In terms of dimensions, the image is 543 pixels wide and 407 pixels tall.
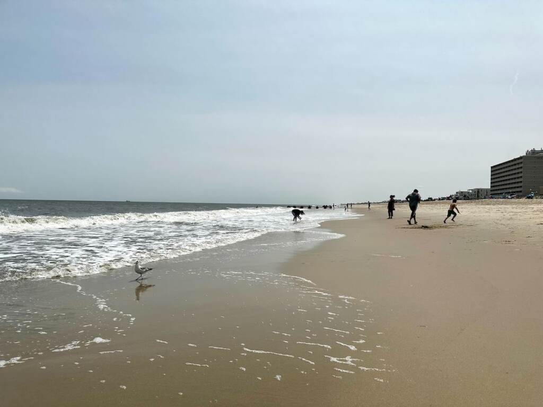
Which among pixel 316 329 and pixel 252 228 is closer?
pixel 316 329

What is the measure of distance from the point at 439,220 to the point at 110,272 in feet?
67.5

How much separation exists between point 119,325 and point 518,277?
20.0 ft

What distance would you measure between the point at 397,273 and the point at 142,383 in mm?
5124

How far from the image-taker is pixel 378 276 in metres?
6.30

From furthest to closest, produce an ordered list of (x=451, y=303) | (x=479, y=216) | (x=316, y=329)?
(x=479, y=216)
(x=451, y=303)
(x=316, y=329)

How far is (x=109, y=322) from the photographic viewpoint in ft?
13.5

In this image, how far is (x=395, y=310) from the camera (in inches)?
171

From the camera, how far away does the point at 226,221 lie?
1058 inches

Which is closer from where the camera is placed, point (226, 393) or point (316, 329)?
point (226, 393)

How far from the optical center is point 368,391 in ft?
8.15

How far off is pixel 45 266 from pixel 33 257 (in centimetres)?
168

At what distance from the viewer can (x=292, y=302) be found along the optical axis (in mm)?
4883

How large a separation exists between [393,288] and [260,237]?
31.1 ft

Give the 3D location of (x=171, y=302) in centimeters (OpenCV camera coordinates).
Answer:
(-145, 143, 497)

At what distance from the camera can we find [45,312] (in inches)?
177

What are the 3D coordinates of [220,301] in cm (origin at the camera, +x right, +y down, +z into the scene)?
(-73, 141, 492)

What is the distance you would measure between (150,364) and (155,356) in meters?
0.16

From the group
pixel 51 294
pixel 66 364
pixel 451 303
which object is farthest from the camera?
pixel 51 294

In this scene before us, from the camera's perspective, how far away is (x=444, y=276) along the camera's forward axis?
6.06 m

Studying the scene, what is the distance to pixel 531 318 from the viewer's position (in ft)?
12.7

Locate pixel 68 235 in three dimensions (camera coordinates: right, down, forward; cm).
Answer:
(-909, 141, 1544)
